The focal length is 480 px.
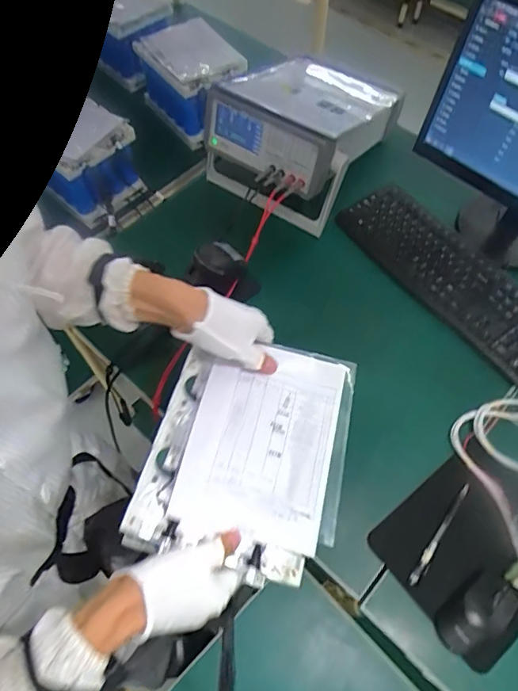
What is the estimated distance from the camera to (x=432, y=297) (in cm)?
83.0

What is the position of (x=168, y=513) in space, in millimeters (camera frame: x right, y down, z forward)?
(-87, 161, 459)

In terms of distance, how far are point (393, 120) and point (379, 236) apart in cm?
29.8

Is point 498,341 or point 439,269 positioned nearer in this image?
point 498,341

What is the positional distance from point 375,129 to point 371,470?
0.74m

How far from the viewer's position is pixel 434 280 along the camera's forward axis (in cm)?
84.5

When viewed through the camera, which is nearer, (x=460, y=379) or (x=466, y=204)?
(x=460, y=379)

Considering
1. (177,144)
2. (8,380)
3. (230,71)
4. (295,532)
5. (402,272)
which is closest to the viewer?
(8,380)

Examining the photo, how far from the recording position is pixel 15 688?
13.24 inches

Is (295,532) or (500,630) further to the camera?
(500,630)

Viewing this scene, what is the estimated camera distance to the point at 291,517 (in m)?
0.47

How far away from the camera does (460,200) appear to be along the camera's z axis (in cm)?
92.2

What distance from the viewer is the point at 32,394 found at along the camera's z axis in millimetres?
431

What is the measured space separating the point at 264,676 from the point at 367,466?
31.3 cm

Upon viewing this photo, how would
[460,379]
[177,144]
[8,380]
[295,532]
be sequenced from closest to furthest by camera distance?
[8,380] → [295,532] → [460,379] → [177,144]

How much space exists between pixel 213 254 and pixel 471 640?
61.4cm

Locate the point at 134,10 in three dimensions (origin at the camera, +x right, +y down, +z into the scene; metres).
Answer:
(-0.326, -0.873, 1.256)

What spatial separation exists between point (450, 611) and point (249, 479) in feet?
1.07

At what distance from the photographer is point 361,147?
1.11 m

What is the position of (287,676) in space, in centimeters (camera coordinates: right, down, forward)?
(3.8, 44.4, 64.6)

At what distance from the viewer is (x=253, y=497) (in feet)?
1.58

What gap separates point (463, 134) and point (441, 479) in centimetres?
59.8

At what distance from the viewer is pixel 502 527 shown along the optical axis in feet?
2.11
